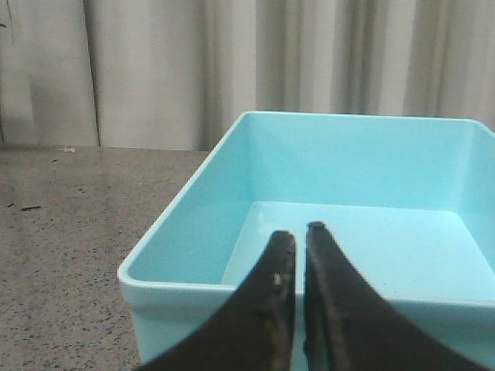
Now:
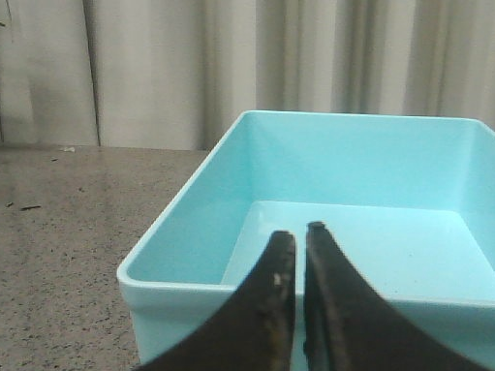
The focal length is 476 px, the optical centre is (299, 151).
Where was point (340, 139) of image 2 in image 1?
[340, 140]
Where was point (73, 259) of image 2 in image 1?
[73, 259]
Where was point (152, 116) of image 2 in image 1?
[152, 117]
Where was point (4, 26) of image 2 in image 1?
[5, 27]
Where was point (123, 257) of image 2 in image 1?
[123, 257]
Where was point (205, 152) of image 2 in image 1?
[205, 153]
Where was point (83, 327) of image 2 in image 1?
[84, 327]
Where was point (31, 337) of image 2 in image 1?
[31, 337]
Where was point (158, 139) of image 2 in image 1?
[158, 139]
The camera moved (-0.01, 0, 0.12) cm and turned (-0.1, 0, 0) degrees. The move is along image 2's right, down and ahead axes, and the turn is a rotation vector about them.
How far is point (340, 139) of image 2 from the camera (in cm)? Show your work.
Match in image 1: (340, 140)
Lens distortion: small
With the camera's turn undone = (340, 140) rotated by (0.1, 0, 0) degrees = (340, 139)
Disparity in x = 340 - 340 = 0 px, too small to triangulate
Depth by eye ≈ 47.4 cm
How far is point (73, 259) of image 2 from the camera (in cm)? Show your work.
Match in image 1: (73, 259)
Lens distortion: small
With the camera's turn undone = (73, 259) rotated by (0.1, 0, 0) degrees = (73, 258)
Disparity in y = 258 - 259 = -1 px, too small to triangulate
Depth by eye ≈ 39.9 cm
